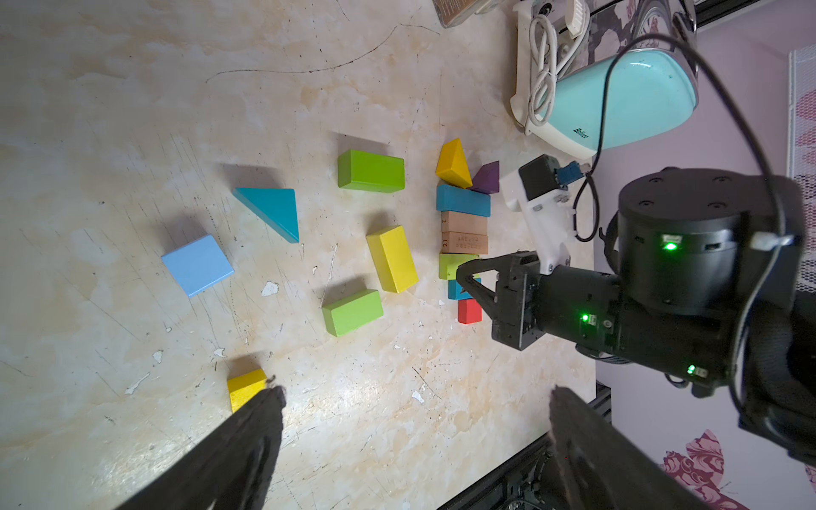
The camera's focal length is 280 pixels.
Which direction and how far sideways to align the fingertips with the teal wedge?
Options: 0.104 m to the right | 0.104 m to the left
-> 0.104 m to the left
Please estimate how far the teal wedge lies ahead of the gripper tips along its pointing axis.
Options: 0.069 m | 0.143 m
-> 0.143 m
What's the straight-line gap from fingertip to the light-blue block?
Options: 0.173 m | 0.111 m
-> 0.173 m
Up or down, and how much, to bring the fingers in line with the teal wedge in the wrist camera picture, in m?
-> 0.011 m up
